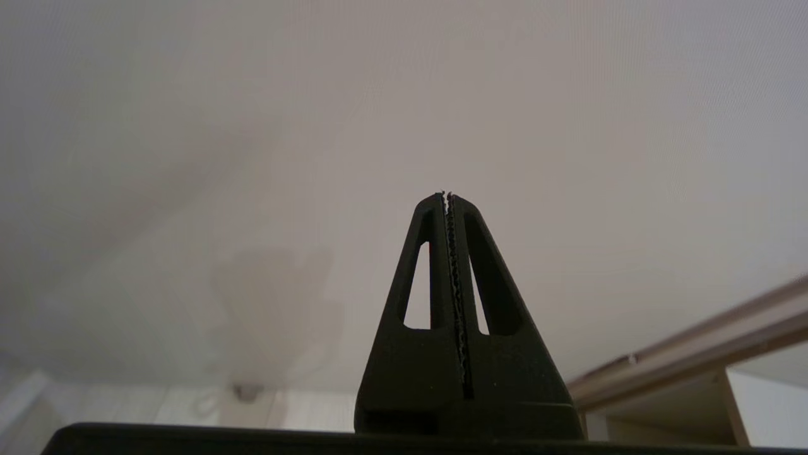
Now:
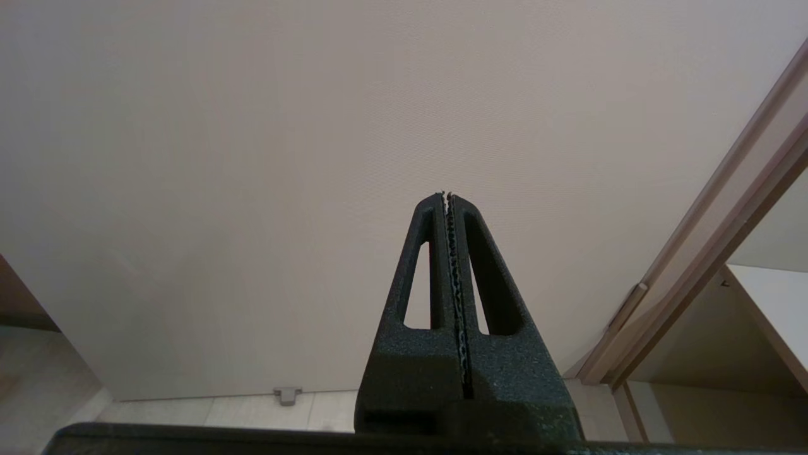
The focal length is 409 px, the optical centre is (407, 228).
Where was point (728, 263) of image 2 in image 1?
[729, 367]
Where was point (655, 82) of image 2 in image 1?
[745, 236]
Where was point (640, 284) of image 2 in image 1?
[630, 356]
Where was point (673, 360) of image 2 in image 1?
[636, 409]
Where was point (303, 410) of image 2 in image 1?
[263, 405]
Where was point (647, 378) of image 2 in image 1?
[606, 414]
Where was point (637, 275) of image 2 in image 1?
[628, 346]
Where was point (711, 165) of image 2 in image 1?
[757, 296]
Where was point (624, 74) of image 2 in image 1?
[715, 227]
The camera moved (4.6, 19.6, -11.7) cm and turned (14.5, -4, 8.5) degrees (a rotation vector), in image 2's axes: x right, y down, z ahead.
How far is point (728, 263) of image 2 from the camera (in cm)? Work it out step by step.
Same point in image 1: (729, 367)
Lens distortion: small
Without the rotation = (729, 367) rotated by (-14.5, 4, -8.5) degrees = (851, 446)
Shift in y = 446 - 263 = 183 px
Pixels from centre = 446 - 228 = 218 px
Depth = (focal length × move down - pixels from centre × move ahead) / shift = (409 × 19.6 - 218 × (-11.7)) / 183 = (8016.4 - (-2550.6)) / 183 = 10567 / 183 = 57.7 cm
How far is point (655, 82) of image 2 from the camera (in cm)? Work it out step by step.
Same point in image 1: (745, 236)
Lens distortion: small
Without the rotation = (745, 236) rotated by (-14.5, 4, -8.5) degrees = (810, 288)
Shift in y = 288 - 82 = 206 px
Pixels from centre = 288 - 228 = 60 px
Depth = (focal length × move down - pixels from centre × move ahead) / shift = (409 × 19.6 - 60 × (-11.7)) / 206 = (8016.4 - (-702)) / 206 = 8718.4 / 206 = 42.3 cm
